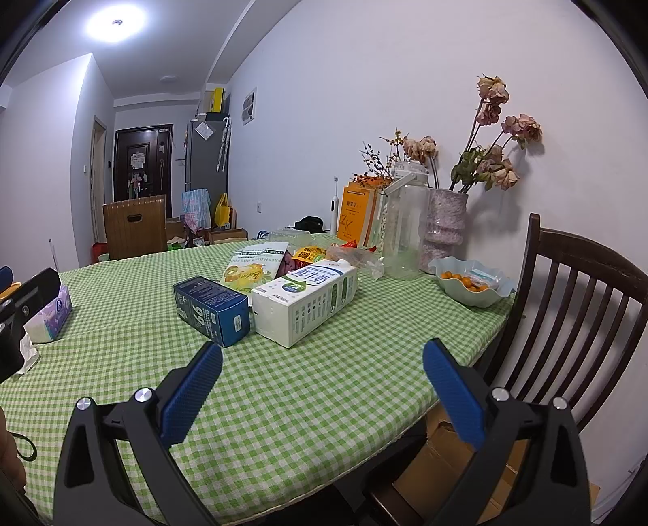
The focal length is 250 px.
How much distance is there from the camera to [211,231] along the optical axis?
254.7 centimetres

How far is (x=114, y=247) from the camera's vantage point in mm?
998

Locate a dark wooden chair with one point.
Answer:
(579, 314)

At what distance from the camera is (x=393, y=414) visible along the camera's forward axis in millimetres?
231

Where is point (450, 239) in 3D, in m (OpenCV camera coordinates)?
(0.340, -0.090, 0.594)

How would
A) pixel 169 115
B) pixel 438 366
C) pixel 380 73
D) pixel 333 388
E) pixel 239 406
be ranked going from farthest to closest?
pixel 169 115 → pixel 380 73 → pixel 333 388 → pixel 239 406 → pixel 438 366

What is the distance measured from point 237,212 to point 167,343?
2.588m

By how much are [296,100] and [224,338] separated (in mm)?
1552

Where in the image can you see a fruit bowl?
(472, 285)

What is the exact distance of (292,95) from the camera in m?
1.346

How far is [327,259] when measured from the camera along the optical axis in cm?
48.4

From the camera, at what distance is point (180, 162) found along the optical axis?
12.386ft

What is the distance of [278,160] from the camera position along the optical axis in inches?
64.51

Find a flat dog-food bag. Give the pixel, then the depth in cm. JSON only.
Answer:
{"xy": [255, 269], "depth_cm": 46.5}

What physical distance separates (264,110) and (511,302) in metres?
2.128

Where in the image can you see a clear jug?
(403, 231)

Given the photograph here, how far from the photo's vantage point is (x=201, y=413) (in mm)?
211

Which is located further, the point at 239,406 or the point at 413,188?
the point at 413,188

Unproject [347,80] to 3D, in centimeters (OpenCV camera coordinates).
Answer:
(12.5, -92.5, 92.5)

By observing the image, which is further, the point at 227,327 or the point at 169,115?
the point at 169,115

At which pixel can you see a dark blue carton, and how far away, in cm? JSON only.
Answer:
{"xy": [213, 310], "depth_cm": 30.5}

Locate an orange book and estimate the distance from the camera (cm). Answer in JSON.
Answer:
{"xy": [357, 213], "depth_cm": 88.0}

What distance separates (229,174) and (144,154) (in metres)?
2.322
